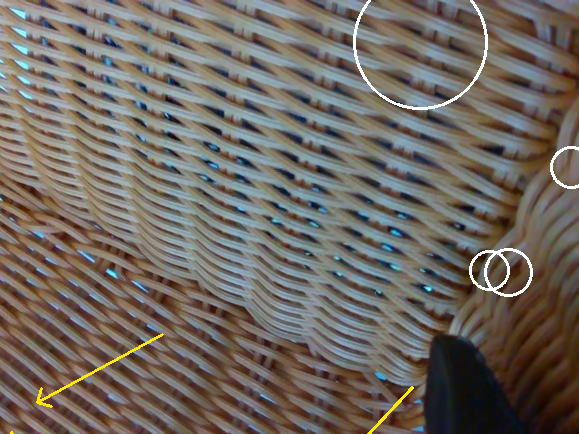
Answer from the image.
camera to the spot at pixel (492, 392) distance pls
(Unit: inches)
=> 3.8 in or so.
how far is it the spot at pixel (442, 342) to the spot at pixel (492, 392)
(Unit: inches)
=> ~0.8 in
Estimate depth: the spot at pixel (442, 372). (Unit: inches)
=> About 4.3 in.
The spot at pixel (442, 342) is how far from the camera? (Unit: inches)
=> 4.6 in from the camera.
